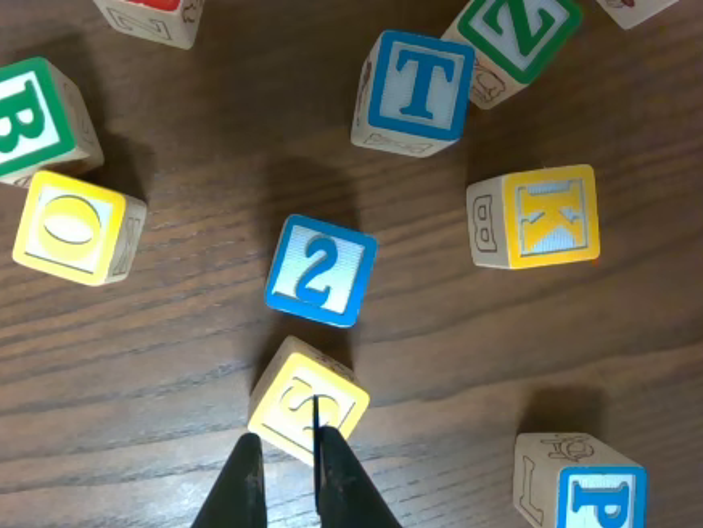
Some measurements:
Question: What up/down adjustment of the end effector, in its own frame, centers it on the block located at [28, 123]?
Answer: Up 2.0 in.

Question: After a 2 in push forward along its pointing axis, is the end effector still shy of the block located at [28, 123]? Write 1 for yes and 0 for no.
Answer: 1

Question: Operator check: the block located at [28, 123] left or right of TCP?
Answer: Left.

